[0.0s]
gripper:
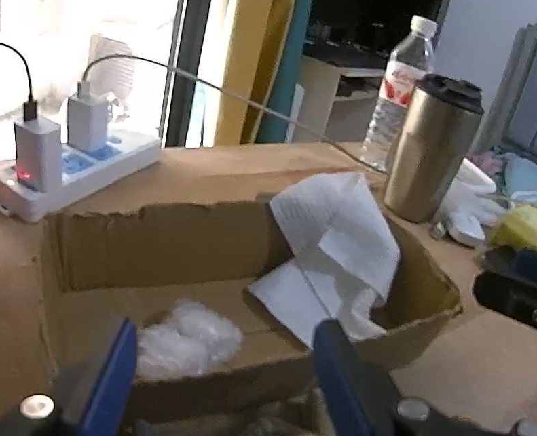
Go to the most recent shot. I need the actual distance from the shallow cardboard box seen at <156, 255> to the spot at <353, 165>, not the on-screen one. Best guess: 37.9 cm.
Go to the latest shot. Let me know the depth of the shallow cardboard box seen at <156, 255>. The shallow cardboard box seen at <156, 255> sits about 28.3 cm away.
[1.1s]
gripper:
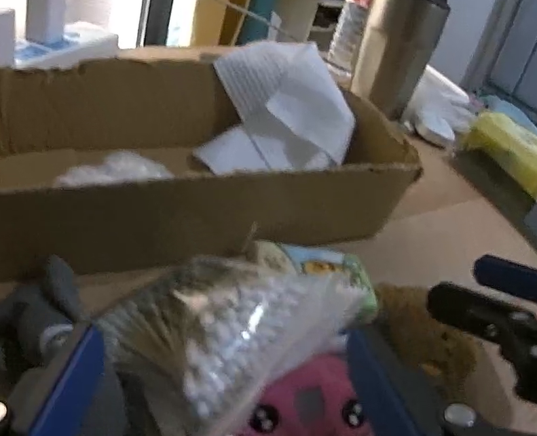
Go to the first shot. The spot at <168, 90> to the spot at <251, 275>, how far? Just about 111.5 cm.
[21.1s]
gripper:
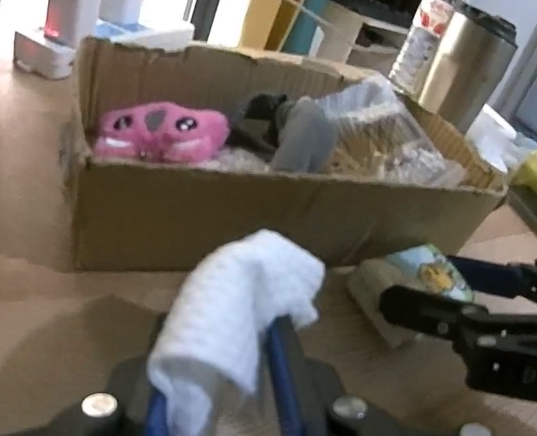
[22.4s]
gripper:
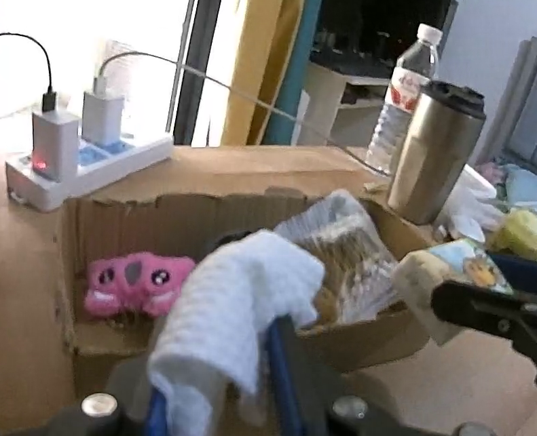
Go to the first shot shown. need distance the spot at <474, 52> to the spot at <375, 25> Around 58.9 cm, point to point.
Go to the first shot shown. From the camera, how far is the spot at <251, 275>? About 33.2 cm from the camera.
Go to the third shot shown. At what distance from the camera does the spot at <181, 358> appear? Depth: 8.6 cm.
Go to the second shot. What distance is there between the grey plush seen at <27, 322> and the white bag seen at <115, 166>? About 11.0 cm, straight-line.
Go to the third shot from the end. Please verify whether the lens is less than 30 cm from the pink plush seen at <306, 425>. Yes.
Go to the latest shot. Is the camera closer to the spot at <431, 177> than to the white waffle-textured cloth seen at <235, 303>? No.
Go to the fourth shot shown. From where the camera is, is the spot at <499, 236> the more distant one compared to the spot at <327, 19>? No.
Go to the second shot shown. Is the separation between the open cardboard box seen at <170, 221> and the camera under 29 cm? Yes.
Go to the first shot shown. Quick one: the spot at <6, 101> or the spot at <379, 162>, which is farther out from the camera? The spot at <6, 101> is more distant.
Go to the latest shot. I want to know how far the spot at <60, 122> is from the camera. 30.9 cm or so.
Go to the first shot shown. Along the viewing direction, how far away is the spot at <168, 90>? The depth is 129.4 cm.
